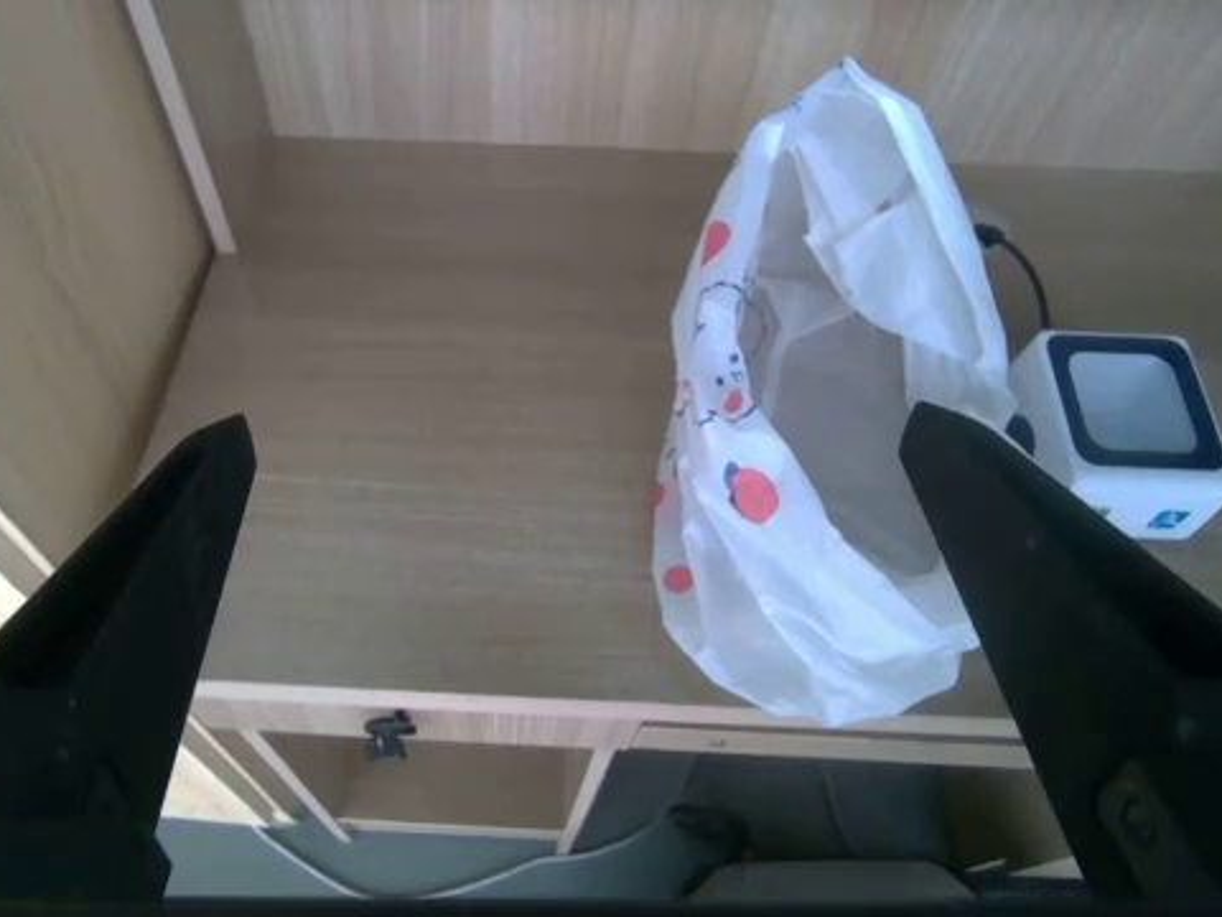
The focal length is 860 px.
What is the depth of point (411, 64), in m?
0.65
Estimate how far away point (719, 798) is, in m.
1.10
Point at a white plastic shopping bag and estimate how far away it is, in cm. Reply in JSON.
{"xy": [833, 317], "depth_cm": 57.6}
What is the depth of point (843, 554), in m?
0.37
